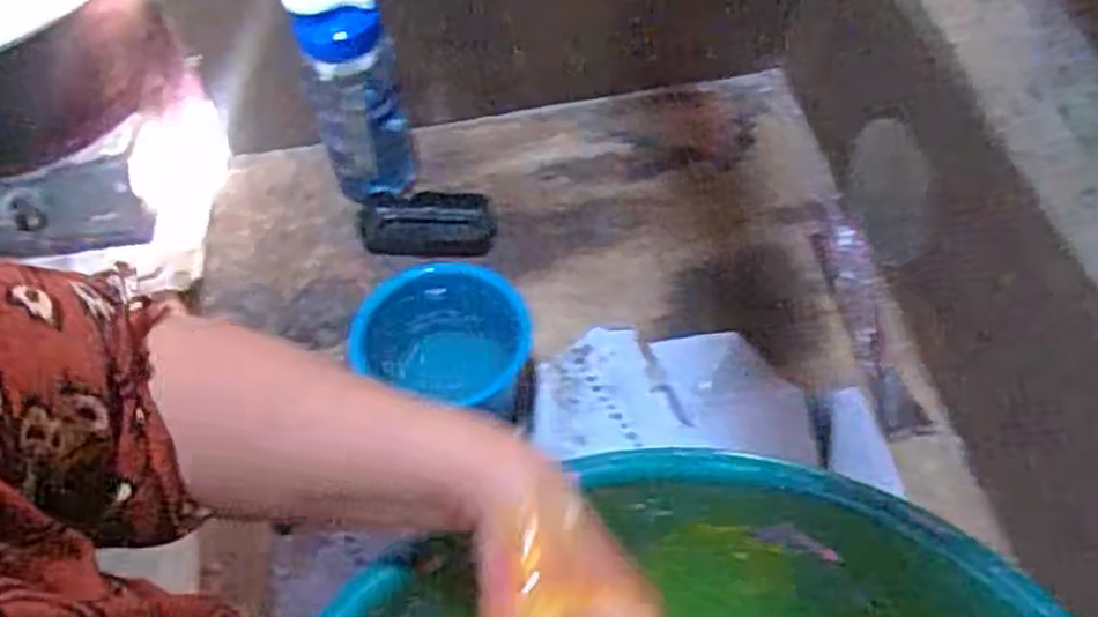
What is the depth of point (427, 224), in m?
0.79
